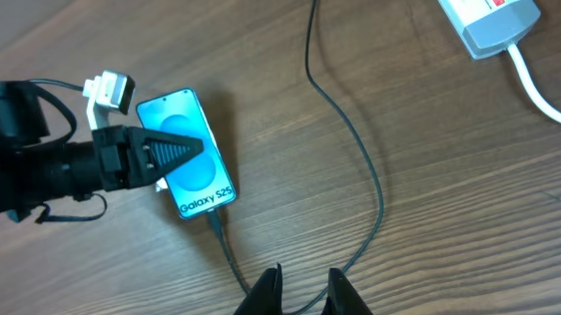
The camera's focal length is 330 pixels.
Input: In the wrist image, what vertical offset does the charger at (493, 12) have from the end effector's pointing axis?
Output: 7.7cm up.
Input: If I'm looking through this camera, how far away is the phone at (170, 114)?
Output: 38.6cm.
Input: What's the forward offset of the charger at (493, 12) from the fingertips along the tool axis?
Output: 27.3cm.
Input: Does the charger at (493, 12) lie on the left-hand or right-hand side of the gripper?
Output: Right.
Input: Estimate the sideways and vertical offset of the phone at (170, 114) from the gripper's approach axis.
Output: 16.1cm left and 3.4cm down.
